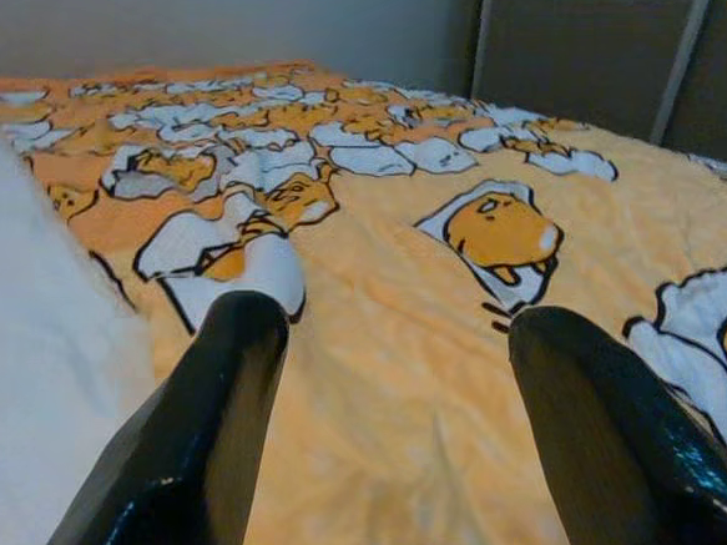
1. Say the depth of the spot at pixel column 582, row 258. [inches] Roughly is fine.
about 17 in
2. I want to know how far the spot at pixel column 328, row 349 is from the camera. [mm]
about 325 mm
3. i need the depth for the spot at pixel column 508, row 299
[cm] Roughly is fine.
about 38 cm
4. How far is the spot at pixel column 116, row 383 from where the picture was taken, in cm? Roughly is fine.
about 32 cm
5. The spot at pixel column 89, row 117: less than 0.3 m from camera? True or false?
false
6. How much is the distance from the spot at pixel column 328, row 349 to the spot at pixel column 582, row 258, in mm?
about 252 mm
